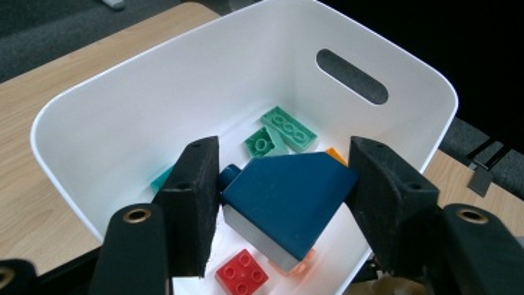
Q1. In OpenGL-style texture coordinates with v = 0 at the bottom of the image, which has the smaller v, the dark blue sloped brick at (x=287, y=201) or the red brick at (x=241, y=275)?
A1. the red brick

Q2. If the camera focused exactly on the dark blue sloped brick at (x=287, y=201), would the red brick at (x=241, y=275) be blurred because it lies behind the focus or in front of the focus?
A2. behind the focus

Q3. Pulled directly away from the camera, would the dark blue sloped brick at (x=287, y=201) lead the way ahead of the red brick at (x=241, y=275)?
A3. no

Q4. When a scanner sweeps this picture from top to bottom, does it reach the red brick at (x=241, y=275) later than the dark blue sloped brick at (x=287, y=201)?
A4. yes

